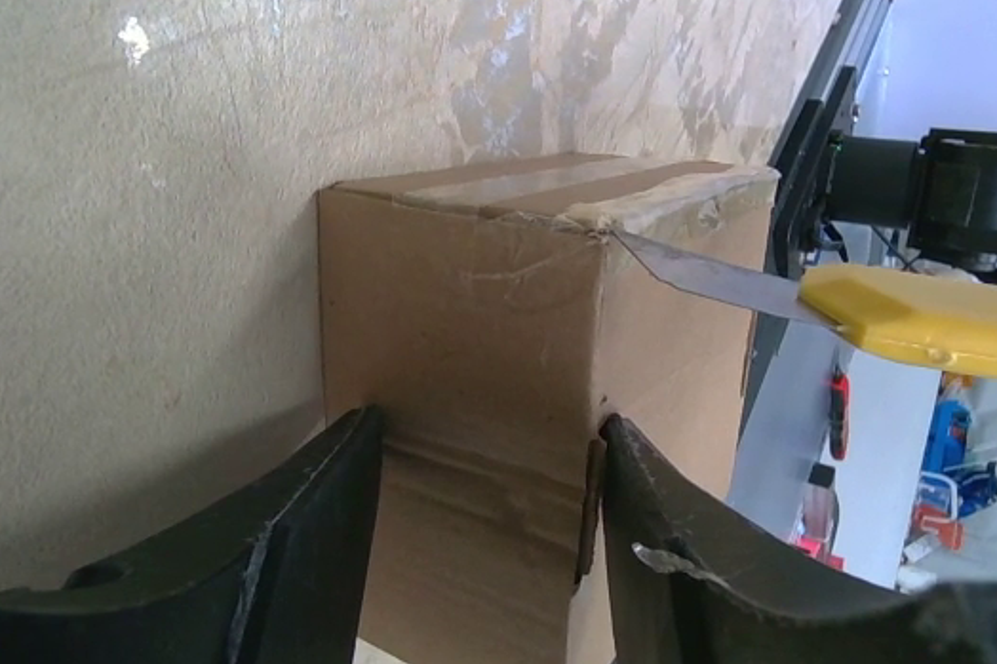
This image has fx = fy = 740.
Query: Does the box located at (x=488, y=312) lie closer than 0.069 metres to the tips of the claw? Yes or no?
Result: Yes.
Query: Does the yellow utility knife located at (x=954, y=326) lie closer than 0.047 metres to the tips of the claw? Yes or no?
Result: No.
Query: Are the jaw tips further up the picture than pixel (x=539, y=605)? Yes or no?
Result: Yes.
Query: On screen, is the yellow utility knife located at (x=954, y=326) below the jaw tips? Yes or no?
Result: No.
